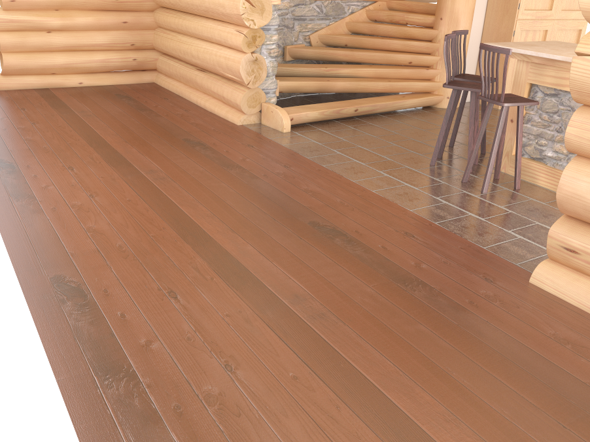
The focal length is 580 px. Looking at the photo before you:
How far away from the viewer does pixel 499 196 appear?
5393 millimetres

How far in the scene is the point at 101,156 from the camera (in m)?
5.97

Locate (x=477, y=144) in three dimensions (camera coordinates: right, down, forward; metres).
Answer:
(1.76, -0.74, 5.55)

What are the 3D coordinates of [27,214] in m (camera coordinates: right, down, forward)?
(-2.08, -0.05, 4.56)

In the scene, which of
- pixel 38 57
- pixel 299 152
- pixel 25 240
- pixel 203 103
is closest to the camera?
pixel 25 240

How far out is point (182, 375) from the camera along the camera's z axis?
2.86 meters

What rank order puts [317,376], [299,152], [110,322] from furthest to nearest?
[299,152], [110,322], [317,376]

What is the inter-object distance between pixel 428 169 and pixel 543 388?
11.4ft

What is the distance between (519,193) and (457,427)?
11.3 ft

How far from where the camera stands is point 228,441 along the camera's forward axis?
2474 millimetres

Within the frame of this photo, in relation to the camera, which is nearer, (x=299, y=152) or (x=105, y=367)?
(x=105, y=367)

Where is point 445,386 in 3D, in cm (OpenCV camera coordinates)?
(75, 82, 285)

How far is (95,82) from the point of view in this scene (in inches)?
364

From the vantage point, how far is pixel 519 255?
4246 mm

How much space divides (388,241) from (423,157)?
2360mm

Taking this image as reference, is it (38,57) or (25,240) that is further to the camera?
(38,57)

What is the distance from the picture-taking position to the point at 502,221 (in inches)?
191

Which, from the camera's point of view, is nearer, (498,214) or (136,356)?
(136,356)

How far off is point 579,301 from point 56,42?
26.4 ft

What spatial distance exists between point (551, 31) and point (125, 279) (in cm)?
802

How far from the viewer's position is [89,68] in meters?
9.12

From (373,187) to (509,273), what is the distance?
179 centimetres

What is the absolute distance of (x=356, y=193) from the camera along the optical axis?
531cm
